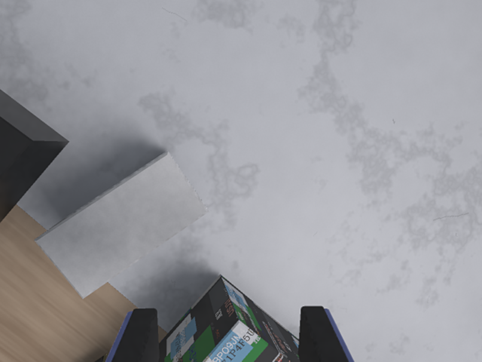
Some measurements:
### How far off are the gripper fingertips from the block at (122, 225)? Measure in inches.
3.2 inches.

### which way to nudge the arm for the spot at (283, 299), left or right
Right.

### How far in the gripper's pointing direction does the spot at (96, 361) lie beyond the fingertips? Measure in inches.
3.0 inches.

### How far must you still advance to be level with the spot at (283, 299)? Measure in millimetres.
111 millimetres.

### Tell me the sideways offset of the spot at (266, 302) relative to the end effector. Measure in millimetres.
Right: 28 millimetres.

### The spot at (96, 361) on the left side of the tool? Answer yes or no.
Yes.

